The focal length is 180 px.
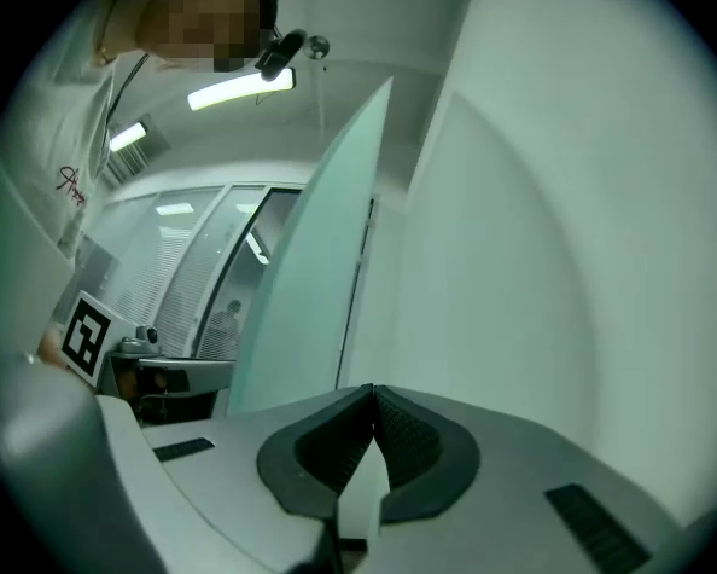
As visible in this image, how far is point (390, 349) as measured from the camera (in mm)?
881

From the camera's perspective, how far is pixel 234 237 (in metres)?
1.13

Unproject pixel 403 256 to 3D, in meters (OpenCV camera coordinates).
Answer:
(0.277, -0.187, 1.089)

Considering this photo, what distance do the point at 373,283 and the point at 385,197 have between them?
740 millimetres

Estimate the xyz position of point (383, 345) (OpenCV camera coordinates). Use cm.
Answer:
(12.4, 29.4, 89.0)

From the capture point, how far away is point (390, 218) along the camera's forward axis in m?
1.23

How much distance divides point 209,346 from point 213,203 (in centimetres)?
119.2

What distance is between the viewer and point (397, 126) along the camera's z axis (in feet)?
5.88

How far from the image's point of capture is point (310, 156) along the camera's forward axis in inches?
60.13

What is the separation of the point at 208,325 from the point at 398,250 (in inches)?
48.70

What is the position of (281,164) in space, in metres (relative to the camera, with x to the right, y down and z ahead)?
(-0.724, -1.131, 1.469)

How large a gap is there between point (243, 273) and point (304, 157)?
4.129ft

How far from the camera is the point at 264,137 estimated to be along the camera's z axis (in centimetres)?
173.5

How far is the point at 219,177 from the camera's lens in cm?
142.6

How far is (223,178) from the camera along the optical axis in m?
1.41

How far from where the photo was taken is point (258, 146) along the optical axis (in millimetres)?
1638
